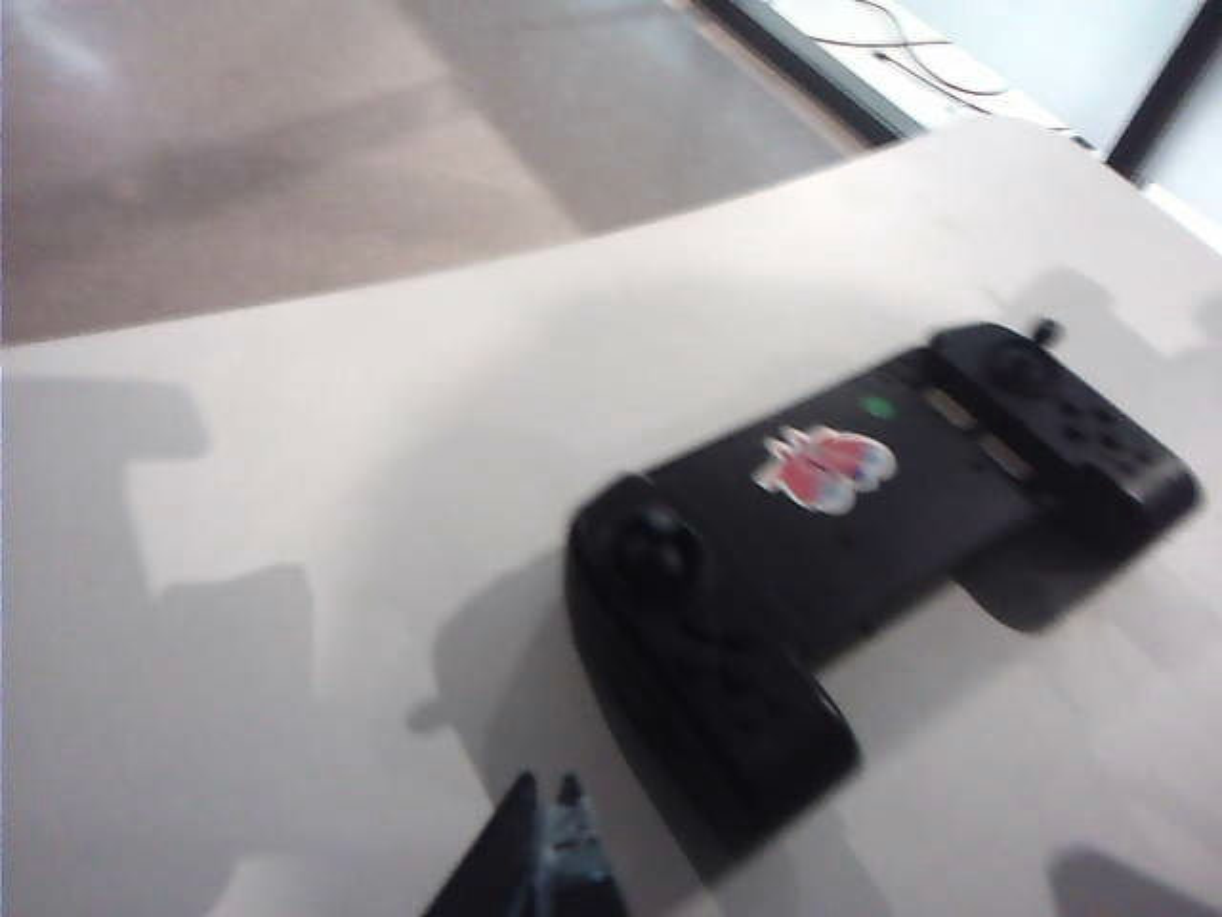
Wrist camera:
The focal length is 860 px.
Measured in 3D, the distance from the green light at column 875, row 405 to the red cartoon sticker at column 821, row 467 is 4.0 centimeters.
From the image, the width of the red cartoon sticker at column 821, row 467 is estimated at 3.9 centimeters.
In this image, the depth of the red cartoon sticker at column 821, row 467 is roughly 29.6 centimeters.
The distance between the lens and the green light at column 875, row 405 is 31.8 centimeters.
